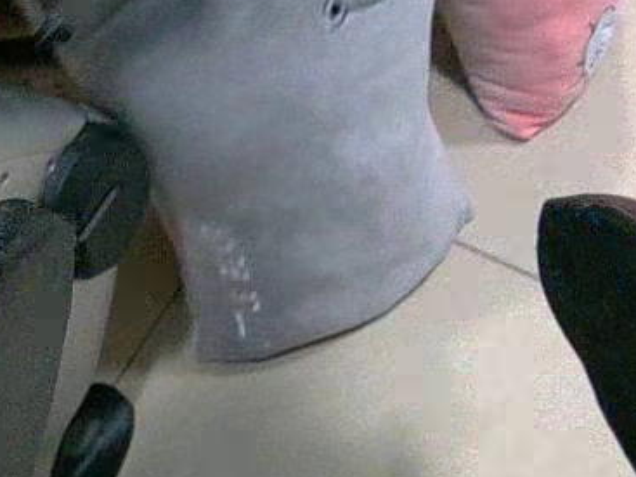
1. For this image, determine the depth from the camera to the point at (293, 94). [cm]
40.8
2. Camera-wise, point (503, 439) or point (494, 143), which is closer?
point (503, 439)
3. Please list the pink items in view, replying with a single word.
Cushion
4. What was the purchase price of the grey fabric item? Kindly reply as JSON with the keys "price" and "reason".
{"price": null, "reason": "The purchase price cannot be determined from the photo."}
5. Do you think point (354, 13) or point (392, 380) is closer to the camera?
point (354, 13)
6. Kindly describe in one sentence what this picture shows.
The picture shows a grey fabric item with small white marks above a pale tiled floor, with a pink stuffed item at the upper right and dark gripper-like parts at the edges.
